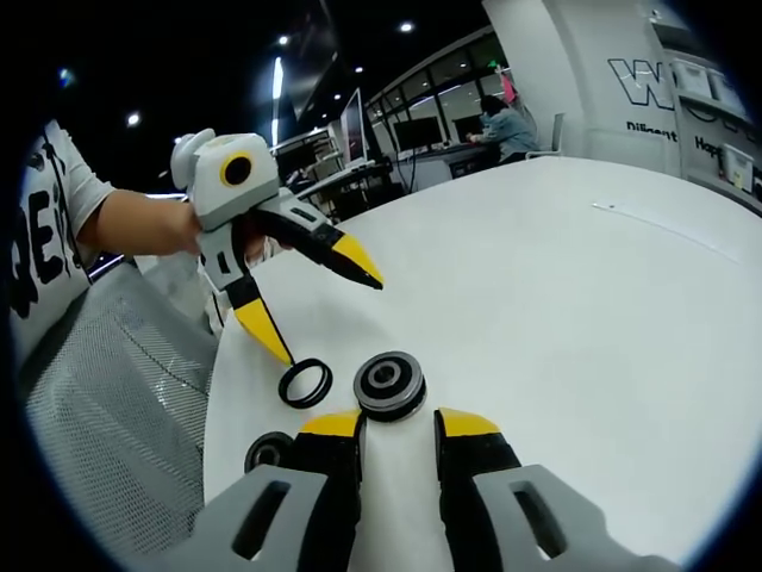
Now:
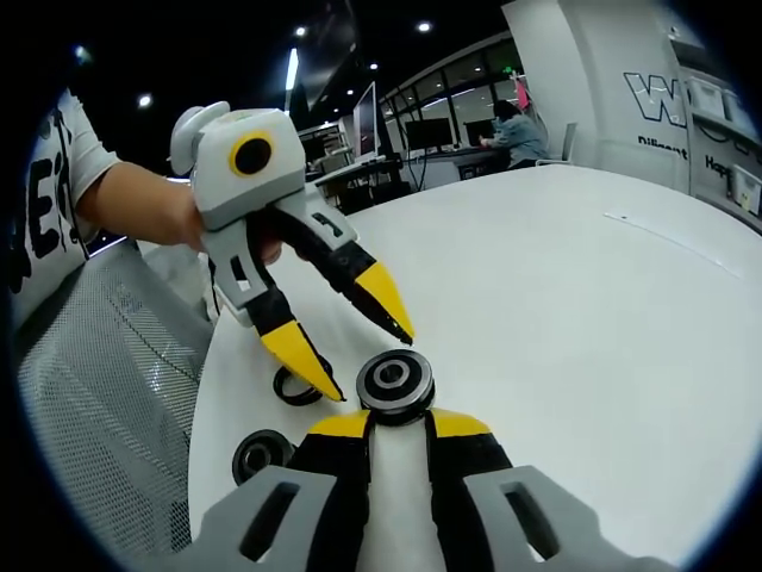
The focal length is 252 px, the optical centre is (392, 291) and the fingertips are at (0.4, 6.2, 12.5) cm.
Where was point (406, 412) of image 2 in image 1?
[398, 410]
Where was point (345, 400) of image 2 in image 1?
[343, 401]
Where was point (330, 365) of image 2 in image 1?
[330, 370]
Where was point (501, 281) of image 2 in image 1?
[488, 279]
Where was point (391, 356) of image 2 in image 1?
[384, 358]
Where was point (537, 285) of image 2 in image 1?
[523, 281]
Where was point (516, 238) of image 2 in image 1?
[503, 236]
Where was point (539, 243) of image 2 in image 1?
[526, 239]
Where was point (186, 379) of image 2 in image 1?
[194, 392]
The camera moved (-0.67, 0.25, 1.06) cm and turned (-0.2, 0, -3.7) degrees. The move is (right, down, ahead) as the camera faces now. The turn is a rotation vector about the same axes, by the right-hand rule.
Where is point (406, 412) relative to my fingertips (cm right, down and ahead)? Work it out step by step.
Match in image 1: (398, 410)
Lens distortion: small
With the camera's turn undone = (398, 410) rotated by (0.2, 0, 3.7) degrees = (390, 409)
Parallax in x = 390 - 406 = -16 px
Pixels from centre = 390 - 392 = -2 px
Depth = (focal length × move right - pixels from centre × move ahead) / parallax = (252 × (-0.67) - (-2) × 1.06) / (-16) = (-168.84 - (-2.12)) / (-16) = -166.72 / (-16) = 10.4 cm
Right of the camera ≈ 0.6 cm
Down from the camera ≈ 5.4 cm
From the fingertips = (right, down, depth) - fingertips = (0.6, 5.4, 10.4) - (0.4, 6.2, 12.5) = (0.2, -0.8, -2.1) cm
Is that point where the fingertips would close? yes
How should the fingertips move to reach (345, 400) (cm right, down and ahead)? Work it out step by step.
Match in image 1: (343, 401)
Lens distortion: small
With the camera's turn undone = (343, 401) rotated by (0.2, 0, 3.7) degrees = (336, 397)
Parallax in x = 336 - 345 = -9 px, too small to triangulate
Estimated depth ≈ 13.2 cm
Right of the camera ≈ -2.7 cm
Down from the camera ≈ 6.2 cm
From the fingertips = (right, down, depth) - fingertips = (-2.7, 6.2, 13.2) - (0.4, 6.2, 12.5) = (-3.1, 0.0, 0.7) cm
Is that point where the fingertips would close? maybe
